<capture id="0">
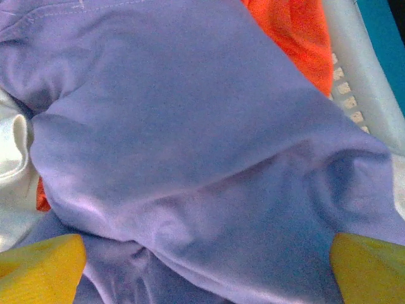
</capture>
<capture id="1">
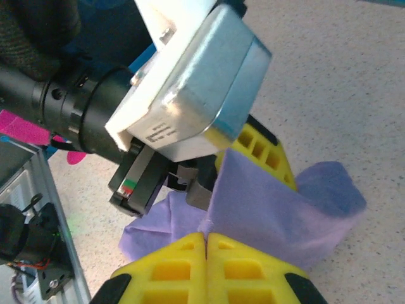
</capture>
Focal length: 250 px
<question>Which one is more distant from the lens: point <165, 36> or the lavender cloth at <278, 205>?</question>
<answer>the lavender cloth at <278, 205></answer>
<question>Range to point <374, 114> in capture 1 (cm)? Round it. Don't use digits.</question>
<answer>thirty-four centimetres</answer>
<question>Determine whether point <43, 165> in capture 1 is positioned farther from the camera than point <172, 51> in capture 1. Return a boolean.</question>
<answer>true</answer>
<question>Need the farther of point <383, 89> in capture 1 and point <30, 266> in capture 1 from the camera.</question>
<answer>point <30, 266> in capture 1</answer>
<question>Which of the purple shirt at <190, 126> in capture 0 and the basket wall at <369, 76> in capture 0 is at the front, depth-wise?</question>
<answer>the purple shirt</answer>
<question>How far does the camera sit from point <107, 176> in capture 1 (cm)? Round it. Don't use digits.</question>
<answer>fifty-two centimetres</answer>
